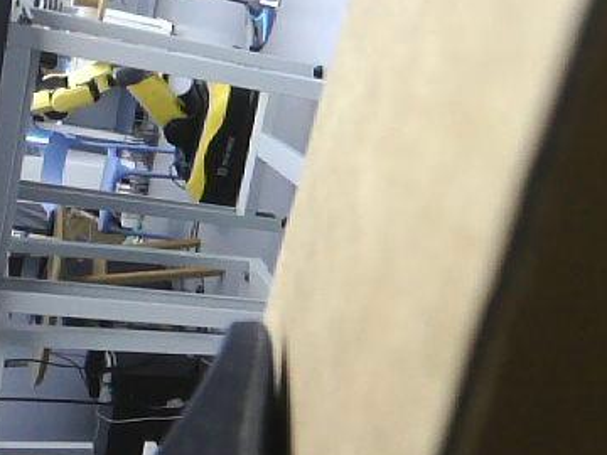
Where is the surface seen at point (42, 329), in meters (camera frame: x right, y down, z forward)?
(-0.587, 0.229, 1.893)

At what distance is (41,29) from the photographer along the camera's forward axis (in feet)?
5.436

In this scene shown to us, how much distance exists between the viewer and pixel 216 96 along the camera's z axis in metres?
3.358

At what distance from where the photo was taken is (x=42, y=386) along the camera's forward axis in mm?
2942

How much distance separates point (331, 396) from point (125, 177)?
481.0 centimetres

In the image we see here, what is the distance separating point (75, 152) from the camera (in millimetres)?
4891

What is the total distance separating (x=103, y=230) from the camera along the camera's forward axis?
12.582 ft

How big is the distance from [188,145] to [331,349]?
11.527 ft

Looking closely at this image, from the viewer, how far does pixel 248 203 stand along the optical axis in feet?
10.262

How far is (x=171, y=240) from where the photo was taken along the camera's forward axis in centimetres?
367.8

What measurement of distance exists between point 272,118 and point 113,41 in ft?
4.594

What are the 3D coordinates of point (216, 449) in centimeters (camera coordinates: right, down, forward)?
(-0.9, 2.2, 8.5)

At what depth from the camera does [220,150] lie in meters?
3.422

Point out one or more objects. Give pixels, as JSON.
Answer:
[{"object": "board", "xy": [506, 139]}]
